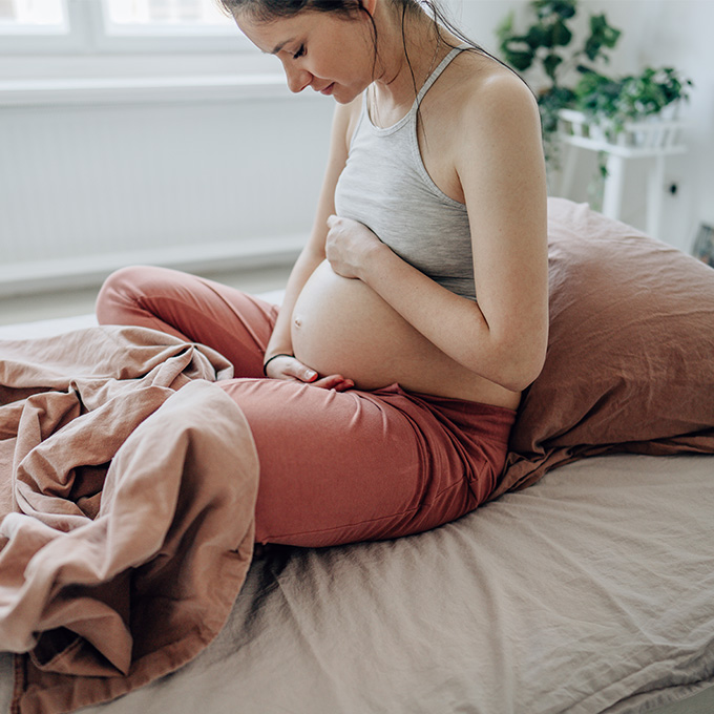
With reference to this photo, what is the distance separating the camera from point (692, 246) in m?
2.59

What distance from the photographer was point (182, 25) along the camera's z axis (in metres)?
2.57

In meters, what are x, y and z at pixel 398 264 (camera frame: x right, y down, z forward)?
(0.05, -0.12, 0.90)

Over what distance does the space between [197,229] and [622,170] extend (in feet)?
5.23

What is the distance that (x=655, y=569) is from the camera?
80 cm

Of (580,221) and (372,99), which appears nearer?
(372,99)

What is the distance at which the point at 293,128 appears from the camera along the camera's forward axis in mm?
2613

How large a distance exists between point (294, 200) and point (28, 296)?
42.3 inches

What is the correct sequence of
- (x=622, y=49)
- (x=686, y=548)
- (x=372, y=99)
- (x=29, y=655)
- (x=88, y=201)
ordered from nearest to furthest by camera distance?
(x=29, y=655)
(x=686, y=548)
(x=372, y=99)
(x=88, y=201)
(x=622, y=49)

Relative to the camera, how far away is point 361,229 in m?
0.96

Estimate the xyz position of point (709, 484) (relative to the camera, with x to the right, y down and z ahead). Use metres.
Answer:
(0.48, 0.17, 0.92)

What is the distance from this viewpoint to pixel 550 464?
977 mm

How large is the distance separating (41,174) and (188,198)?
0.50 metres

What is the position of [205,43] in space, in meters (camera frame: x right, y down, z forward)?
(-0.58, -1.19, 2.57)

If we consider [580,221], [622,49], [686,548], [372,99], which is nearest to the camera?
[686,548]

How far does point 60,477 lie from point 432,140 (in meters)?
0.59

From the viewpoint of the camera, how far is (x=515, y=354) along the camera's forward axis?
795 millimetres

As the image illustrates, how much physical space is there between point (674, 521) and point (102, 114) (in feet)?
7.22

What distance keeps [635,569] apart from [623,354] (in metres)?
0.30

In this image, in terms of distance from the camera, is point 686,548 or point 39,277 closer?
point 686,548

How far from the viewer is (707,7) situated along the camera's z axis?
2.42 meters

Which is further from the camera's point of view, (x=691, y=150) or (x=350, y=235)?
(x=691, y=150)

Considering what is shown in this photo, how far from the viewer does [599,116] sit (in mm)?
2447
